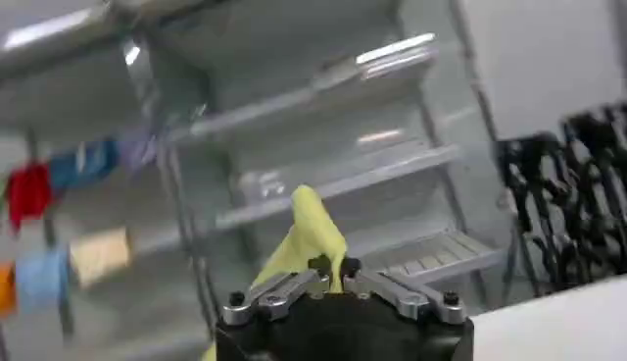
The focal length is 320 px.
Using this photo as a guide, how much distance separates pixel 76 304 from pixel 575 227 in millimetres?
2083

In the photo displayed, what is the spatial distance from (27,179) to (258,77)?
1.05 metres

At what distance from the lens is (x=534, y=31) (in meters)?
1.60

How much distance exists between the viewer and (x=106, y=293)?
1.50 metres

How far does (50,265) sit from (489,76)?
2.07 m

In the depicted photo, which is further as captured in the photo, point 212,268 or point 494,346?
point 212,268

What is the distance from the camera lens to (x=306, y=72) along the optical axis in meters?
1.52

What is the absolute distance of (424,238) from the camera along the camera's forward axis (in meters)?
1.39

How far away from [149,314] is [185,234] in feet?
2.35

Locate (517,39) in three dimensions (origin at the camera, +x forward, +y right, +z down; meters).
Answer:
(1.601, 1.016, -0.724)

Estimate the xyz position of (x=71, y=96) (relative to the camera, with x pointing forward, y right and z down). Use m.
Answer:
(1.345, -1.022, -0.369)

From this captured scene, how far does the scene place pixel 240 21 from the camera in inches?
50.92

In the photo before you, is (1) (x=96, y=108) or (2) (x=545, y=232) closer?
(2) (x=545, y=232)

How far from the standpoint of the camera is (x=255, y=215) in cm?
109.3

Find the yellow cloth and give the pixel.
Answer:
(306,235)

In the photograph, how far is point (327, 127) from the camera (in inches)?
58.66

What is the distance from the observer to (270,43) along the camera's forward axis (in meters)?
1.49

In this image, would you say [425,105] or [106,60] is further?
[425,105]
